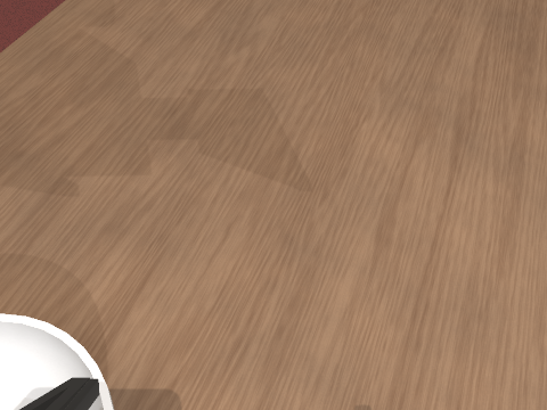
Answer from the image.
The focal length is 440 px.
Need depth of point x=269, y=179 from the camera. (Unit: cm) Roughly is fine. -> 27 cm.
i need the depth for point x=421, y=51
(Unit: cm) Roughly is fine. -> 34 cm.
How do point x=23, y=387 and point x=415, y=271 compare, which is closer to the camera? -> Point x=23, y=387.
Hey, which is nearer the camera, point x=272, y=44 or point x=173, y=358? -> Point x=173, y=358.
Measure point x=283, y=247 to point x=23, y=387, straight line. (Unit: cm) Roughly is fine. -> 13 cm.
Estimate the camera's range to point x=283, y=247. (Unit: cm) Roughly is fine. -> 24 cm.
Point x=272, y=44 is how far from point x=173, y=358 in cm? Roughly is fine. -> 23 cm.
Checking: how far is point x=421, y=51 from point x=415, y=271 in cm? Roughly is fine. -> 19 cm.
